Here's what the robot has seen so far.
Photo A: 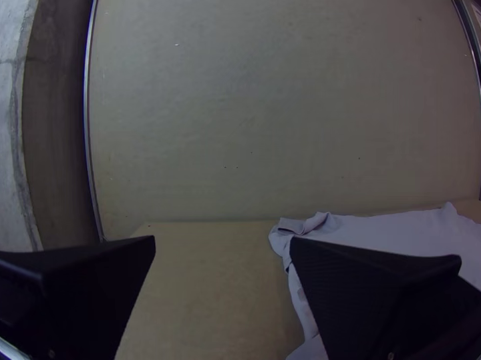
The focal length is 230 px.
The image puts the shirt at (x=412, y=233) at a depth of 16.0 inches.
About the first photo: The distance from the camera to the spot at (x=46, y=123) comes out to 16.1 inches.
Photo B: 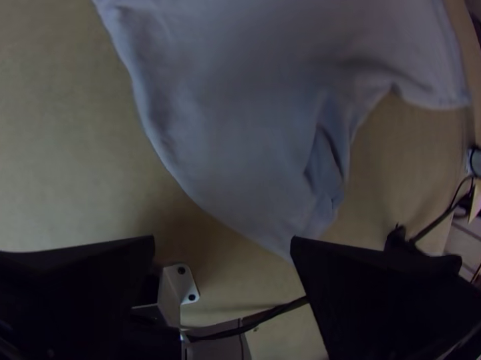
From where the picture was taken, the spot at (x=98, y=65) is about 5.9 inches away.
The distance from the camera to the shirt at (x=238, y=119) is 7.5 inches.
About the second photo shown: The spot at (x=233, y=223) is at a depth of 8.4 inches.
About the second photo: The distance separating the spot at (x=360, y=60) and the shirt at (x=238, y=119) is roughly 6.3 inches.
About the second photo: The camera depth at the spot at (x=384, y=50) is 8.4 inches.
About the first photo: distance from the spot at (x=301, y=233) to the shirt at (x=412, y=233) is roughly 10.6 inches
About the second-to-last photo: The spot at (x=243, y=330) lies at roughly 9.0 inches from the camera.
